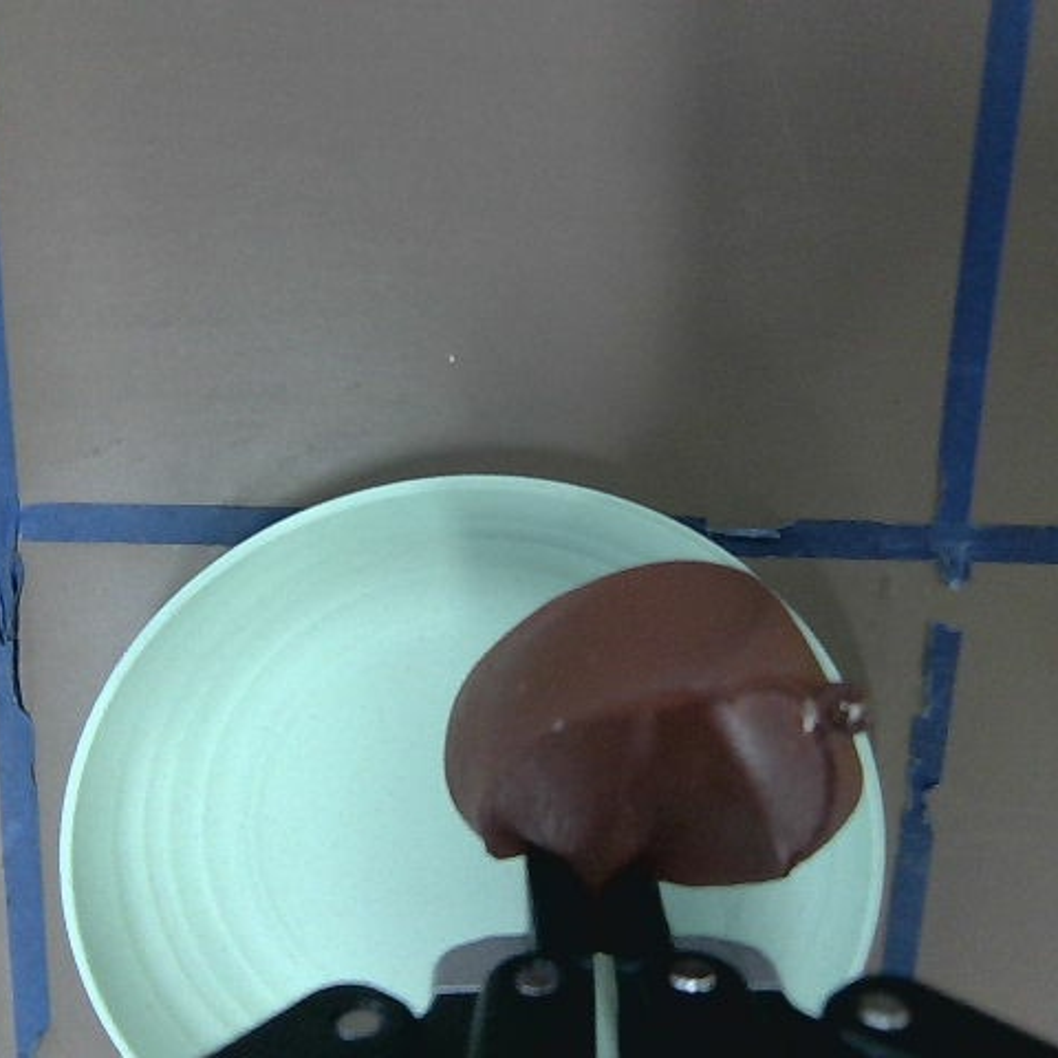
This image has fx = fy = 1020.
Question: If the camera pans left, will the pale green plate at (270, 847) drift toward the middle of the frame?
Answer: yes

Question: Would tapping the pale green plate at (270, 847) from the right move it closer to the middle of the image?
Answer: no

